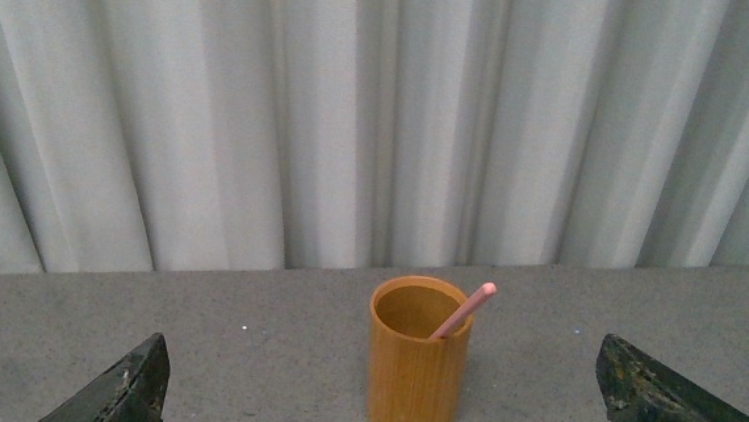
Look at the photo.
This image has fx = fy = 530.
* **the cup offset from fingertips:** right 5.7 cm; down 22.3 cm; forward 21.6 cm
